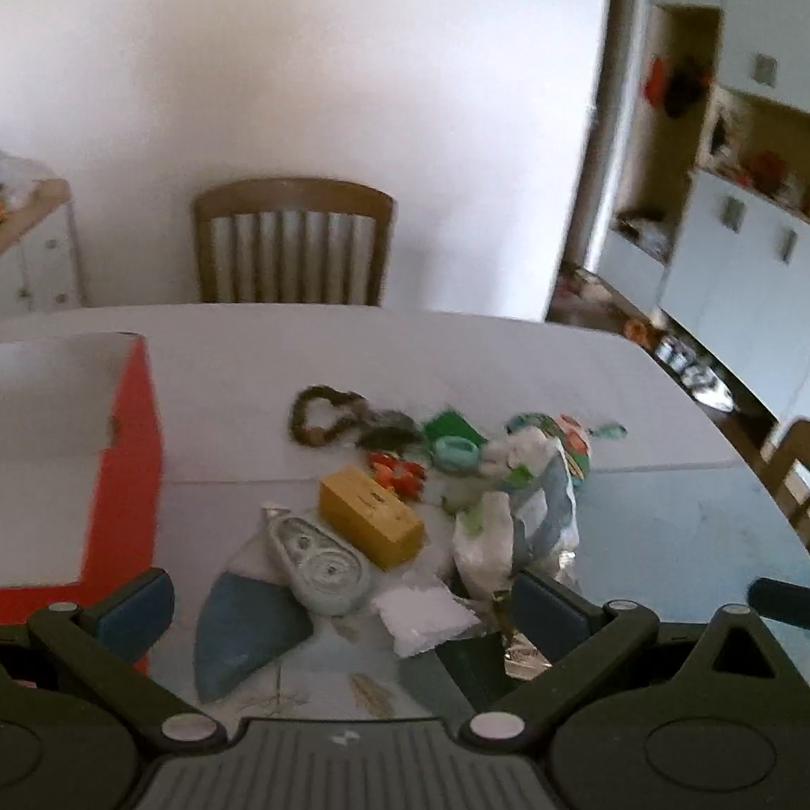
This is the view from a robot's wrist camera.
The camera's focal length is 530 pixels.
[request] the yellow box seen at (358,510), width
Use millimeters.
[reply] 43 millimeters
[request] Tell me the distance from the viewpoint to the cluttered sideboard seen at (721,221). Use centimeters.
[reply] 175.6 centimeters
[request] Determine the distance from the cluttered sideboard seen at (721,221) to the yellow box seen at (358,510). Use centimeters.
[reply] 244.8 centimeters
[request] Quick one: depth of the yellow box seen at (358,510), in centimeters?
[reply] 33.7 centimeters
